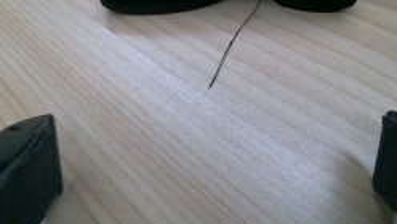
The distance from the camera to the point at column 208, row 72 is 11.7 cm.
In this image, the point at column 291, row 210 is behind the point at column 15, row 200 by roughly 3.6 cm.
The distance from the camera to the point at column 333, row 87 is 11.7 cm.
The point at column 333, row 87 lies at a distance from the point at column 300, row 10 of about 3.4 cm.
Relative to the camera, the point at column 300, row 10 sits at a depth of 13.0 cm.
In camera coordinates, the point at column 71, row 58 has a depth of 11.7 cm.
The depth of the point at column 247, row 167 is 10.4 cm.
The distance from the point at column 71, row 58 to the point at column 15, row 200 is 6.5 cm.
